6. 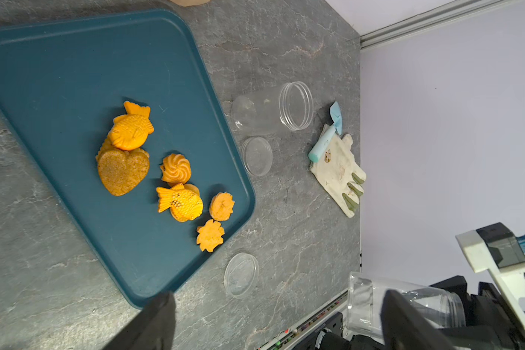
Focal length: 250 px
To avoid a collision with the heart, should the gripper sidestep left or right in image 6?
Right
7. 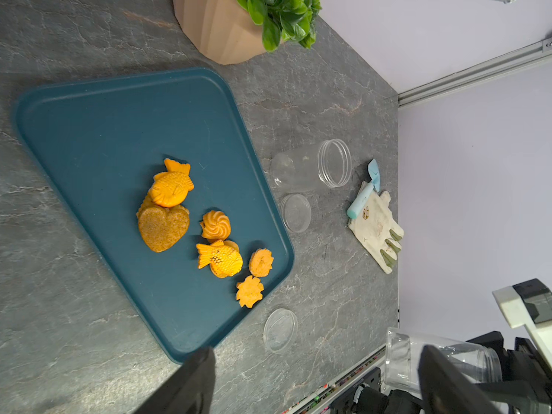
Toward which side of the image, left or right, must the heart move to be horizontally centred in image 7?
Right
